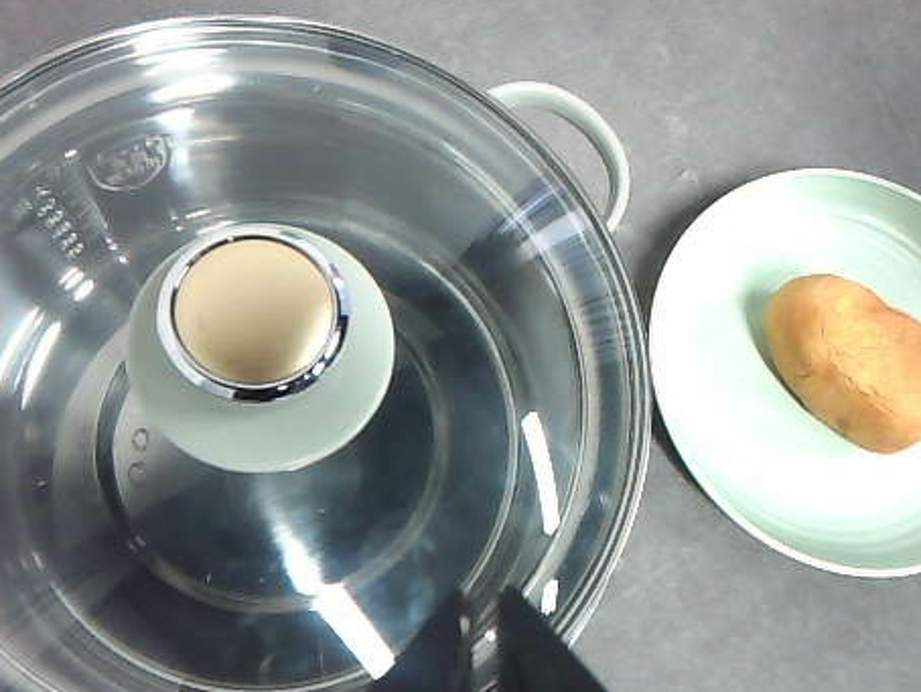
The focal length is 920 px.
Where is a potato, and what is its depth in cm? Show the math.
Position in the image: (857, 358)
Edges: (816, 417), (889, 307)
Size in the image = sqrt((889 - 816)^2 + (417 - 307)^2) = 132 px
Real size ≈ 6.1 cm
Depth = focal length * real size / size in the image = 920 * 6.1 / 132 = 42.5 cm
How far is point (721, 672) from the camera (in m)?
0.423
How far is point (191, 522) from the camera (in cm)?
37.1
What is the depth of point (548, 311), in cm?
33.5
